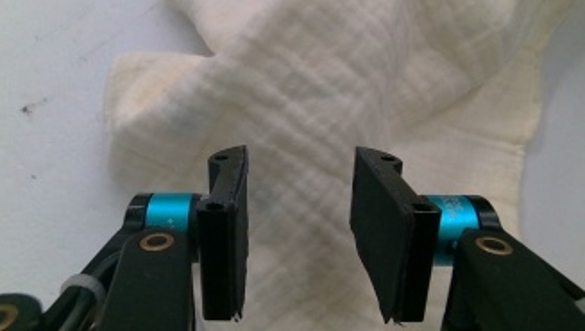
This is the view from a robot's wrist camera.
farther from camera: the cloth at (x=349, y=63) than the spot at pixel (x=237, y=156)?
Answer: Yes
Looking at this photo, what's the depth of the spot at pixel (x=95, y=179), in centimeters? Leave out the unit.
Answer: 16.4
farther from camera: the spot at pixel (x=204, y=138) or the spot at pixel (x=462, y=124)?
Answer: spot at pixel (x=462, y=124)
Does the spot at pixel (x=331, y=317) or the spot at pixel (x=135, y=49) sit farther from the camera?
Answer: spot at pixel (x=135, y=49)
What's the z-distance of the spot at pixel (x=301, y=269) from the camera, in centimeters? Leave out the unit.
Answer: 12.6
